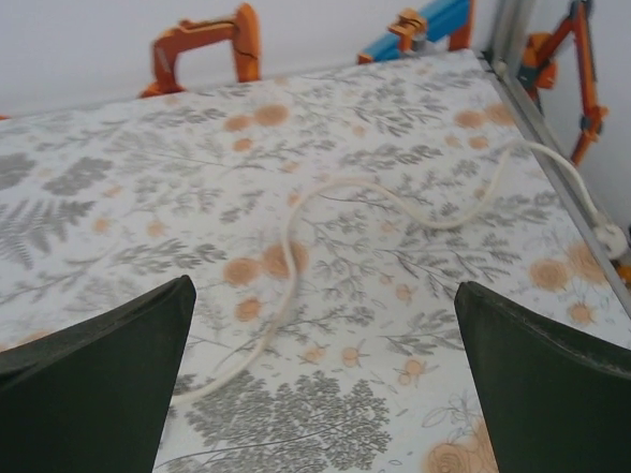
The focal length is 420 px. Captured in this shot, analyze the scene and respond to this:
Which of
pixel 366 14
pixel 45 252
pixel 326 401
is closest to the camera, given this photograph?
pixel 326 401

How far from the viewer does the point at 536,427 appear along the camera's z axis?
90 mm

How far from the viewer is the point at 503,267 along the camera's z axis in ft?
1.146

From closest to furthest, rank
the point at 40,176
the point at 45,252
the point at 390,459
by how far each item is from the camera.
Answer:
1. the point at 390,459
2. the point at 45,252
3. the point at 40,176

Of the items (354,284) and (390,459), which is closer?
(390,459)

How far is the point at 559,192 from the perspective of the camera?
1.282ft

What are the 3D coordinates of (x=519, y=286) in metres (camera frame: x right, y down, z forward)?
(0.166, 0.041, 0.337)

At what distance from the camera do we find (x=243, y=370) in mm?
323

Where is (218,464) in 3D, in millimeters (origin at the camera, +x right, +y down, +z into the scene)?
(-66, 155, 287)

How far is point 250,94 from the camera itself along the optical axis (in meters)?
0.524

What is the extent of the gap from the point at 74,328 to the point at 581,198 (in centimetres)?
43.5

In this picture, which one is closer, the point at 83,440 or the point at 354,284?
the point at 83,440

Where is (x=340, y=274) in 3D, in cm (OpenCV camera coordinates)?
(2.2, 3.2, 36.3)

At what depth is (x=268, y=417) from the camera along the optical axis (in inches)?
11.84

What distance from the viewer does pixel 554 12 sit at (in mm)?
453

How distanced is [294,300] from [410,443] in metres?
0.138

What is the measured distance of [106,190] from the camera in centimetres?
45.3

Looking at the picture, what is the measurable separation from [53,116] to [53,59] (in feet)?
0.225

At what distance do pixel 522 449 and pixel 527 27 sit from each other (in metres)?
0.559

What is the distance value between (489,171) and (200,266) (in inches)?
11.54

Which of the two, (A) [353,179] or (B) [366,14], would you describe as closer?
(A) [353,179]

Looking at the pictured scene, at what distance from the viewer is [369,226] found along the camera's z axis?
388 mm

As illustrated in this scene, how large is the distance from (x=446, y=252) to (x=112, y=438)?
313mm
